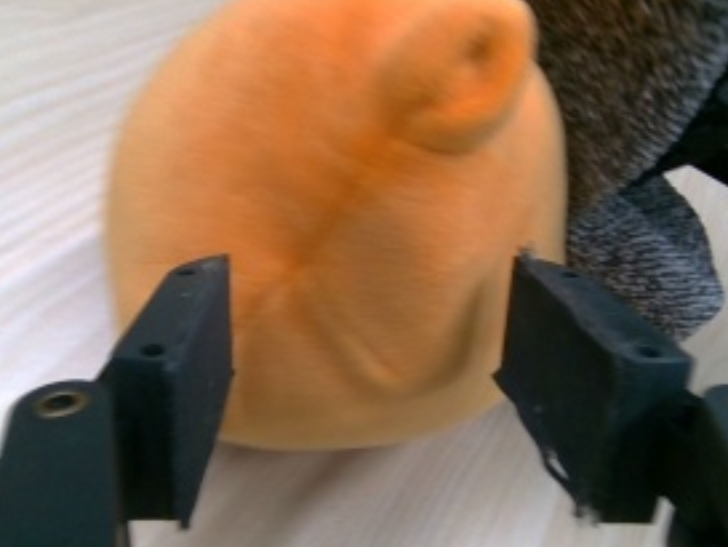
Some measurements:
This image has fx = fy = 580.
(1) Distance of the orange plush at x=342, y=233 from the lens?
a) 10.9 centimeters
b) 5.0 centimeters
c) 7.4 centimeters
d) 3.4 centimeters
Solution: a)
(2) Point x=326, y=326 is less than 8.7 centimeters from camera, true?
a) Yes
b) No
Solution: b)
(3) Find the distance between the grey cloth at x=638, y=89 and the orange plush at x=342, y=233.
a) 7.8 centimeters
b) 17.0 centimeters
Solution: a)
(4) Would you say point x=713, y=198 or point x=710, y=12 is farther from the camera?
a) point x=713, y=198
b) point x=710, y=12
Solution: a)
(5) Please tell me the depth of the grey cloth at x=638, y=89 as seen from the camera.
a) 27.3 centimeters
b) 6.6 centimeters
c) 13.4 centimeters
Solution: c)
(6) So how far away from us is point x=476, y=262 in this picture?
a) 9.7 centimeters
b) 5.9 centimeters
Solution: a)
